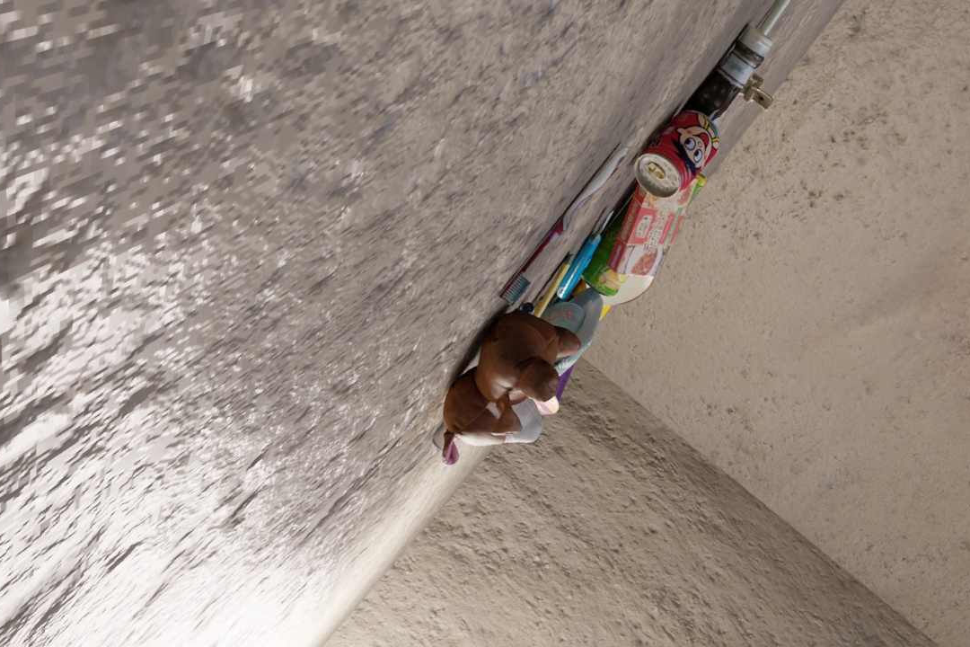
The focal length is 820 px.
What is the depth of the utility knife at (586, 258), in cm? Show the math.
Edge pixels: (611, 210), (559, 298)
Real span parallel to the image plane ≈ 13.7 cm
Span in pixels = sqrt((611 - 559)^2 + (298 - 210)^2) = 102 px
Distance = focal length * real span / span in pixels = 820 * 13.7 / 102 = 110.1 cm
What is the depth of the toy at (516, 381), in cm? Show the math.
Edge pixels: (546, 320), (450, 465)
Real span parallel to the image plane ≈ 19.2 cm
Span in pixels = sqrt((546 - 450)^2 + (465 - 320)^2) = 174 px
Distance = focal length * real span / span in pixels = 820 * 19.2 / 174 = 90.5 cm
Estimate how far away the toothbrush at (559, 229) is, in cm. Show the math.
Edge pixels: (628, 145), (505, 300)
Real span parallel to the image plane ≈ 18.6 cm
Span in pixels = sqrt((628 - 505)^2 + (300 - 145)^2) = 198 px
Distance = focal length * real span / span in pixels = 820 * 18.6 / 198 = 77.0 cm
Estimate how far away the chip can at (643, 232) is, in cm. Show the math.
Edge pixels: (697, 175), (629, 301)
Real span parallel to the image plane ≈ 20.4 cm
Span in pixels = sqrt((697 - 629)^2 + (301 - 175)^2) = 143 px
Distance = focal length * real span / span in pixels = 820 * 20.4 / 143 = 117.0 cm
